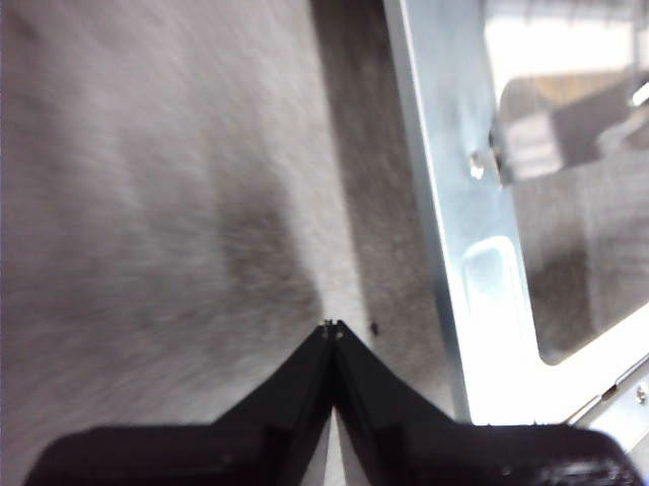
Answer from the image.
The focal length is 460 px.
(1) How distant is the point seen at (456, 203) from the point seen at (153, 203) (cm)? A rough figure will do.
Solution: 9 centimeters
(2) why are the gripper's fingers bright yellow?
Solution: they're not yellow, they're black
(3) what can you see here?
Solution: black gripper fingers, a shiny metal frame, a mottled grey-brown surface
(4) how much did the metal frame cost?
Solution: can't tell its price from a photo.
(5) Which of the point seen at (456, 203) and the point seen at (153, 203) is at the front, depth-wise?
Solution: the point seen at (153, 203)
(6) Estimate the true distance between pixel (155, 293) and pixel (50, 80). In cm, please. A rough figure will do.
Solution: 6 centimeters
(7) Could you figure out which of pixel (155, 293) and pixel (497, 264) is farther away?
Solution: pixel (497, 264)
